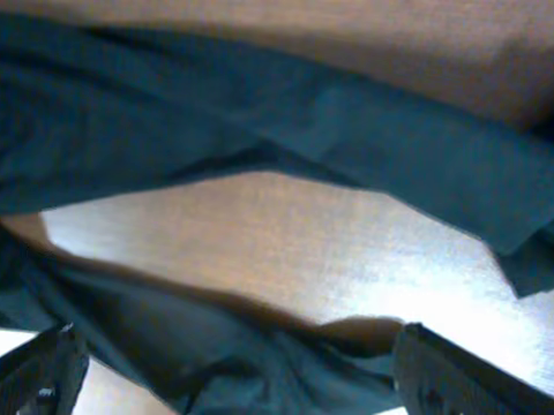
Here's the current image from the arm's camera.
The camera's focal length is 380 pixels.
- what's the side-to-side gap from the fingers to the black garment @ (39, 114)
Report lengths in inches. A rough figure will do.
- For the black garment: 6 inches left.
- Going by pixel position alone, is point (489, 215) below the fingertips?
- No.
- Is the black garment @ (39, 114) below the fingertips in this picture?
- No.
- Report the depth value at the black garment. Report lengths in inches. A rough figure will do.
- I'd estimate 11 inches.
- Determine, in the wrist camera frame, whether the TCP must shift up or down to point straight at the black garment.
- I'd say up.
